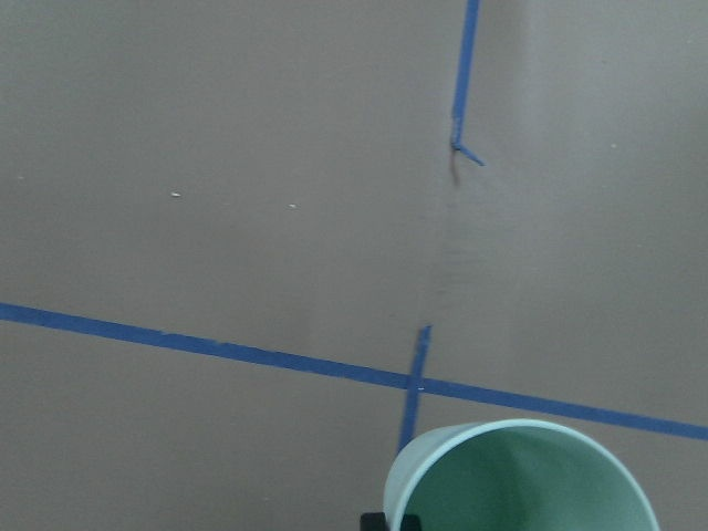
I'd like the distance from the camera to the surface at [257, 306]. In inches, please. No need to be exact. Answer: I'd estimate 13 inches.
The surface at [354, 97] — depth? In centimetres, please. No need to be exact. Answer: That's 38 centimetres.
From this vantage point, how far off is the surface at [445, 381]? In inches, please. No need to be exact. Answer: Roughly 14 inches from the viewpoint.
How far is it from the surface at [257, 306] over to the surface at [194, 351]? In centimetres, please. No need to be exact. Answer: approx 5 centimetres
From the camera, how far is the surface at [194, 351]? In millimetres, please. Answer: It's roughly 326 millimetres from the lens.
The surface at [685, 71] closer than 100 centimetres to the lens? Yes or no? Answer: yes
